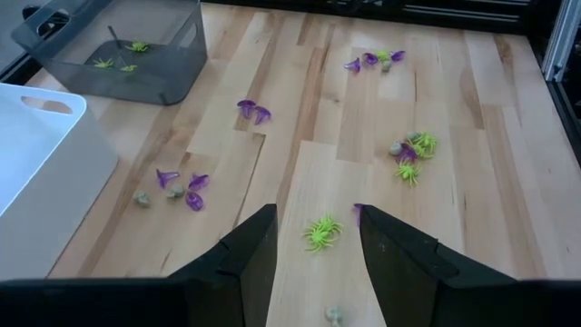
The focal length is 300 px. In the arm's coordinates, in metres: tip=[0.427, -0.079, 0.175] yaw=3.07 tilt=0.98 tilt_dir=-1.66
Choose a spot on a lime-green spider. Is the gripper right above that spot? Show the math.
Lime-green spider: at (320, 232)
Going straight down, the gripper lands at: (300, 310)
Offset right in the picture ~ 0.019 m
Offset up in the picture ~ 0.067 m
Picture right, in the arm's axes = (cos(yaw), sin(yaw)) = (cos(3.07), sin(3.07)) = (-0.997, 0.072)
Picture up, in the arm's axes = (-sin(yaw), cos(yaw)) = (-0.072, -0.997)
Move = offset right * picture right + offset up * picture up = 0.019 * (-0.997, 0.072) + 0.067 * (-0.072, -0.997) = (-0.024, -0.065) m
New position = tip + move = (0.427, -0.079) + (-0.024, -0.065) = (0.403, -0.144) m
Distance to move = sqrt((-0.024)**2 + (-0.065)**2) = 0.069 m
Lined up (within 0.02 m)? 0.069 >= 0.02, so no
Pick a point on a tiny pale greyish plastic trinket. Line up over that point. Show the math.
Tiny pale greyish plastic trinket: at (140, 195)
Going straight down, the gripper lands at: (300, 310)
Offset right in the picture ~ -0.166 m
Offset up in the picture ~ 0.106 m
Picture right, in the arm's axes = (cos(yaw), sin(yaw)) = (cos(3.07), sin(3.07)) = (-0.997, 0.072)
Picture up, in the arm's axes = (-sin(yaw), cos(yaw)) = (-0.072, -0.997)
Move = offset right * picture right + offset up * picture up = -0.166 * (-0.997, 0.072) + 0.106 * (-0.072, -0.997) = (0.158, -0.118) m
New position = tip + move = (0.427, -0.079) + (0.158, -0.118) = (0.585, -0.197) m
Distance to move = sqrt(0.158**2 + (-0.118)**2) = 0.197 m
Lined up before moving (within 0.02 m)? 0.197 >= 0.02, so no
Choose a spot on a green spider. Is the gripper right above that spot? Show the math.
Green spider: at (408, 171)
Going straight down, the gripper lands at: (300, 310)
Offset right in the picture ~ 0.122 m
Offset up in the picture ~ 0.138 m
Picture right, in the arm's axes = (cos(yaw), sin(yaw)) = (cos(3.07), sin(3.07)) = (-0.997, 0.072)
Picture up, in the arm's axes = (-sin(yaw), cos(yaw)) = (-0.072, -0.997)
Move = offset right * picture right + offset up * picture up = 0.122 * (-0.997, 0.072) + 0.138 * (-0.072, -0.997) = (-0.132, -0.129) m
New position = tip + move = (0.427, -0.079) + (-0.132, -0.129) = (0.295, -0.208) m
Distance to move = sqrt((-0.132)**2 + (-0.129)**2) = 0.185 m
Lined up (within 0.02 m)? 0.185 >= 0.02, so no
